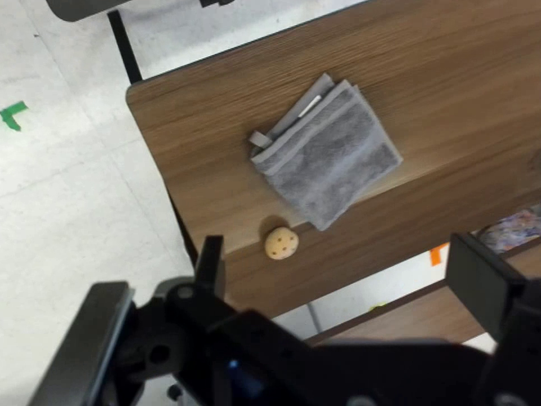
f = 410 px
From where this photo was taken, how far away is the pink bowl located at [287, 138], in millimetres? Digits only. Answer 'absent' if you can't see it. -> absent
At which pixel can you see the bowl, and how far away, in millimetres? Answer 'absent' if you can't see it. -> absent
